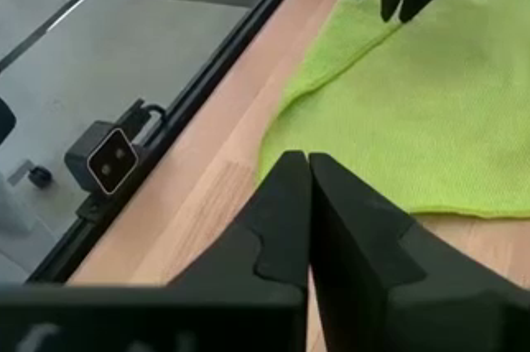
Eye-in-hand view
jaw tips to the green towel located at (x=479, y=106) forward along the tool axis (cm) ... 31.2
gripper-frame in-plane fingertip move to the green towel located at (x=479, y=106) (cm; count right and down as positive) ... (+17.6, +10.4)
